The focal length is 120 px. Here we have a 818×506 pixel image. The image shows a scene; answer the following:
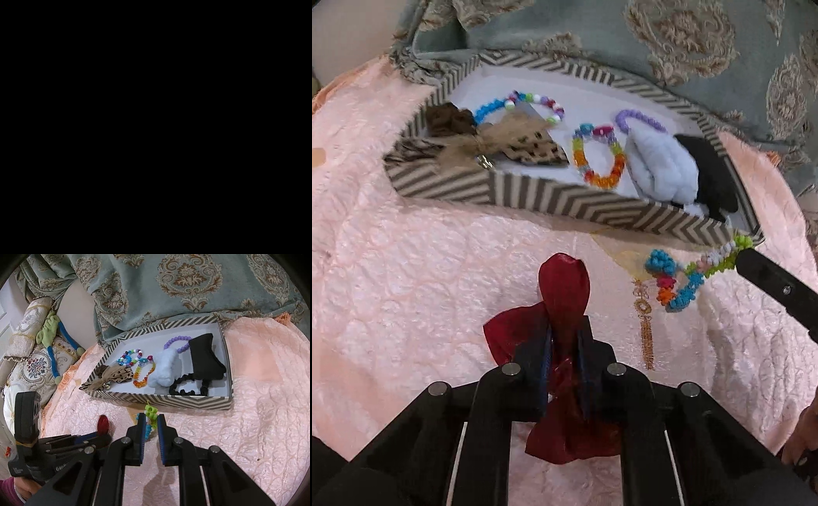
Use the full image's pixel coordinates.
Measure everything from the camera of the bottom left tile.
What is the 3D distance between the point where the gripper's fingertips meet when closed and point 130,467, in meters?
0.084

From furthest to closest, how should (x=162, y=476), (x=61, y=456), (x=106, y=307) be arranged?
(x=106, y=307)
(x=162, y=476)
(x=61, y=456)

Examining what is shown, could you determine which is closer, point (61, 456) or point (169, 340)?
point (61, 456)

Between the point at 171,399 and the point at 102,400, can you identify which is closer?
the point at 171,399

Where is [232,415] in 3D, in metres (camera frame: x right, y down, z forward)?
(0.108, 0.038, 0.125)

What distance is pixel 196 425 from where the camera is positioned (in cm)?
14.3

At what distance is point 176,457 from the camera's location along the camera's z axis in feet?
0.222

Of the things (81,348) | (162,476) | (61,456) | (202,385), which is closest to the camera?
(61,456)

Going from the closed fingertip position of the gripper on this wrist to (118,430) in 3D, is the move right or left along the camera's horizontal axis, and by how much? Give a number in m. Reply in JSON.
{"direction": "left", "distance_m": 0.056}

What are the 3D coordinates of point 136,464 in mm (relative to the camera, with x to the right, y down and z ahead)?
(-9, 51, 66)

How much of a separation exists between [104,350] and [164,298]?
1.120 feet

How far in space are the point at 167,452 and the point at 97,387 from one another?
236mm

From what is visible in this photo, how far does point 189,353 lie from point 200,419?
146 millimetres

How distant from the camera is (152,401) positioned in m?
0.183

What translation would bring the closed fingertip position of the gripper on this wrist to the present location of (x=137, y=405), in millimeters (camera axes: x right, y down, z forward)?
(-23, -3, 83)

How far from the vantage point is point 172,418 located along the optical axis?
166mm

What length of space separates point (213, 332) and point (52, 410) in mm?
680

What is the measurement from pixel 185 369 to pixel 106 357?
25.6 centimetres

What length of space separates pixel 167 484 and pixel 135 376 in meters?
0.214

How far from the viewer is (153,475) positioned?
120 mm

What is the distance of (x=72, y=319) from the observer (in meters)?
0.579

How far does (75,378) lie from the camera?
1.527 ft

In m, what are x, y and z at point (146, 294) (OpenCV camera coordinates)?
(-0.010, -0.313, 0.313)

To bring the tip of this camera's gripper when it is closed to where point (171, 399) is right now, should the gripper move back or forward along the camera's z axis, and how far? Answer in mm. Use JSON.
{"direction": "forward", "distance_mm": 25}

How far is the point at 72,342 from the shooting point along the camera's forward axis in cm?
73.0

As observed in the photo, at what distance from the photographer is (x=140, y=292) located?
1.038 feet

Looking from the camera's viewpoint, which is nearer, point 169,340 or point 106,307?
point 169,340
